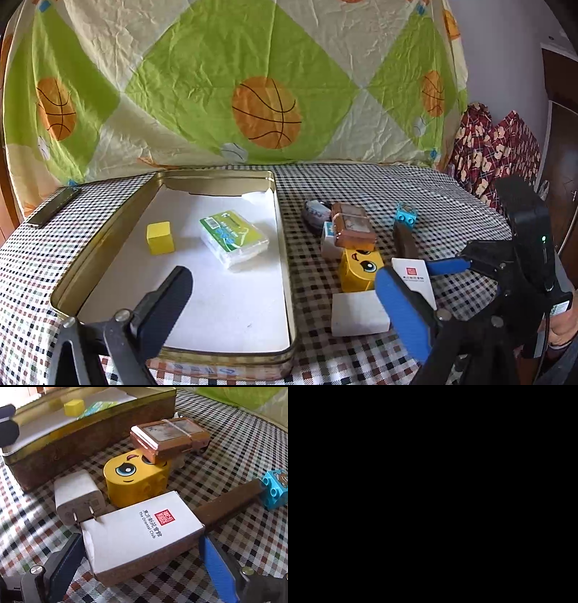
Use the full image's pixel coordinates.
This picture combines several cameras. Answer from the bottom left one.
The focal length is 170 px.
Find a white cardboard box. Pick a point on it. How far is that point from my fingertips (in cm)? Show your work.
Where the fingertips would meet: pixel (142, 535), depth ≈ 12.9 cm
White cardboard box: pixel (142, 534), depth ≈ 10.3 cm
Forward = object depth - fingertip depth = 10.3 - 12.9 = -2.6 cm
Right of the fingertips ≈ 0.0 cm
Down from the fingertips ≈ -0.9 cm
Straight-line distance = √(forward² + right² + down²) = √((-2.6)² + 0.0² + (-0.9)²) = 2.8 cm
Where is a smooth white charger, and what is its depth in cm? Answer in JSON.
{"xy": [77, 496], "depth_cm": 11.9}
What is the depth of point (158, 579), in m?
0.11
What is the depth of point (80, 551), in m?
0.10
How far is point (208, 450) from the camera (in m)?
0.21
